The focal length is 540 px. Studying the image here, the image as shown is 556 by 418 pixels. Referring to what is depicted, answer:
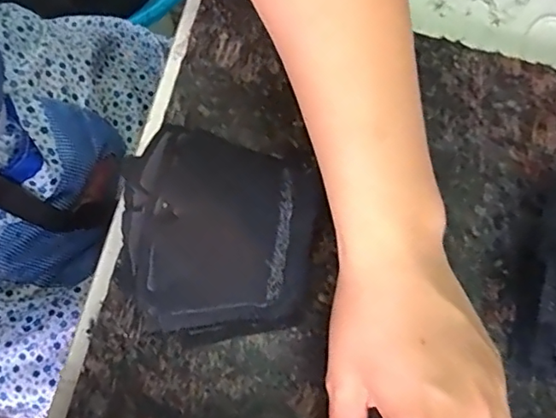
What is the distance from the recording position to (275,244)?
29.4 centimetres

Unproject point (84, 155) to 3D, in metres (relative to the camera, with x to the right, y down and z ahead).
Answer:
(-0.162, -0.044, 0.436)

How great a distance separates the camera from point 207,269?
0.935 feet

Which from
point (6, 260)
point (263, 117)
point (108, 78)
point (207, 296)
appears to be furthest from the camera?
point (108, 78)

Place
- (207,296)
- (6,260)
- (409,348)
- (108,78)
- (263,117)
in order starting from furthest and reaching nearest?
(108,78) > (6,260) > (263,117) > (207,296) > (409,348)

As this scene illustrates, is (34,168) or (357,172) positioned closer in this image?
(357,172)

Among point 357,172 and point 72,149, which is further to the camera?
point 72,149

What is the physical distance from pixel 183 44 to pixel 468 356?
266 millimetres

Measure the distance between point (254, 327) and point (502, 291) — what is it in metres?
0.152

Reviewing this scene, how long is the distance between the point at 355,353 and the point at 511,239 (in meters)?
0.147

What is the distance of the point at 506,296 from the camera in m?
0.346

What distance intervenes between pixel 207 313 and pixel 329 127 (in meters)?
0.114

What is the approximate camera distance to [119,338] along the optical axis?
1.022 feet

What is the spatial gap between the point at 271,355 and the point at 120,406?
0.094 meters

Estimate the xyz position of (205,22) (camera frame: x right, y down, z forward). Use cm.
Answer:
(-5.0, -12.1, 36.2)

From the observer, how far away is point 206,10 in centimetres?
36.4

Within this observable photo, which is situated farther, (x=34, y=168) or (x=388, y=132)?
(x=34, y=168)

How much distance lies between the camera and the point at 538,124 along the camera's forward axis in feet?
1.229

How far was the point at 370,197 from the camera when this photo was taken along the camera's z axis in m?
0.251

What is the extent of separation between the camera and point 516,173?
364 millimetres

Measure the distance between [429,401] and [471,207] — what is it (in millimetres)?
152

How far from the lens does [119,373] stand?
0.307 metres

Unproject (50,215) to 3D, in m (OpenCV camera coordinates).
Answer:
(-0.182, 0.006, 0.412)
